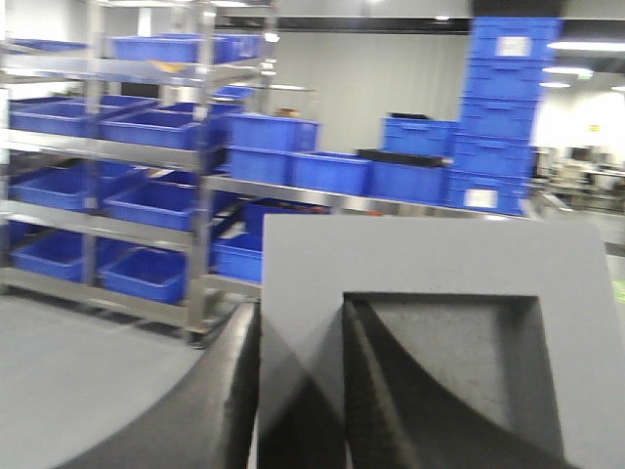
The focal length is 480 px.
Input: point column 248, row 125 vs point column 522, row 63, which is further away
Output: point column 248, row 125
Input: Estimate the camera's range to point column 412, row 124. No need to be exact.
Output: 2.1 metres
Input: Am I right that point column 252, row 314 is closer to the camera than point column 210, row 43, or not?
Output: yes
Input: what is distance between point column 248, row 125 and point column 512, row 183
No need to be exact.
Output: 1.2 metres
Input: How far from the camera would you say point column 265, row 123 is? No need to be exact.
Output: 2.3 metres
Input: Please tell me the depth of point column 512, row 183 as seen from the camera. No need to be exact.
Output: 2.0 metres
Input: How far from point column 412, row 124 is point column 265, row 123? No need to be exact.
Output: 0.7 metres
